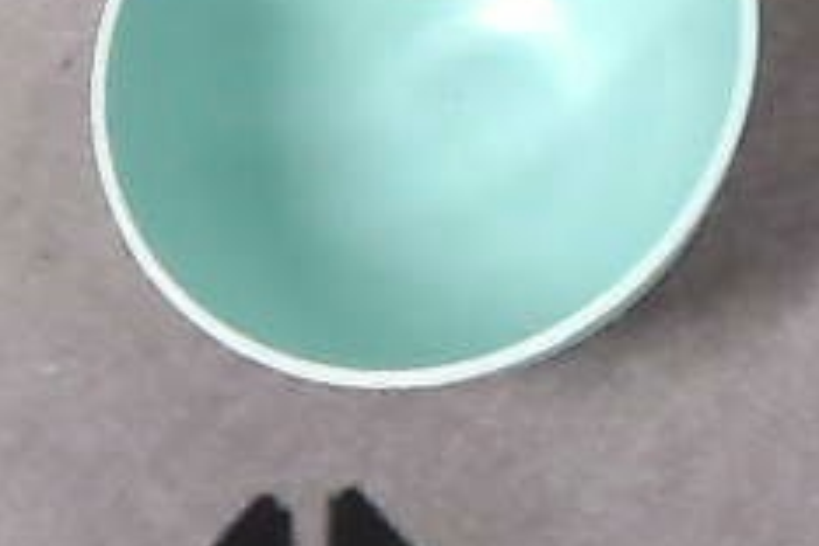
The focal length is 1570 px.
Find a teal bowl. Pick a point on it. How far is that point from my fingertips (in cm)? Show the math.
Where the fingertips would meet: pixel (313, 545), depth ~ 12.3 cm
Teal bowl: pixel (425, 57), depth ~ 33.1 cm
Ahead = object depth - fingertip depth = 33.1 - 12.3 = 20.8 cm
Right of the fingertips ~ 2.5 cm
Down from the fingertips ~ -5.3 cm
Distance = sqrt(ahead**2 + right**2 + down**2) = sqrt(20.8**2 + 2.5**2 + (-5.3)**2) = 21.6 cm
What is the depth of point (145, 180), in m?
0.301
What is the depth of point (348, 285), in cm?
30.7
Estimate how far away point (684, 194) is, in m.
0.270
